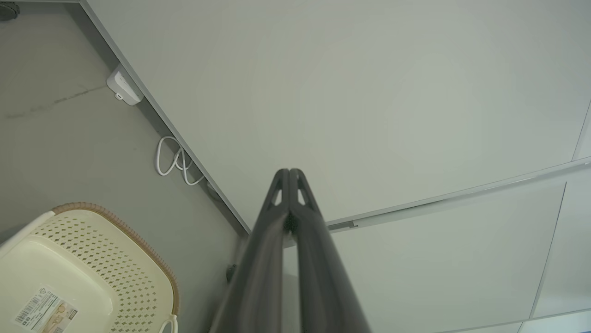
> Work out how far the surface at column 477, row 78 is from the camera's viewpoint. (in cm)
about 57.9 cm
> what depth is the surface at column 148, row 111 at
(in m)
about 0.712 m
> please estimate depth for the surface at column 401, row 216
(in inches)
about 34.3 in
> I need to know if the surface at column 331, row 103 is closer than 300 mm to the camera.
no
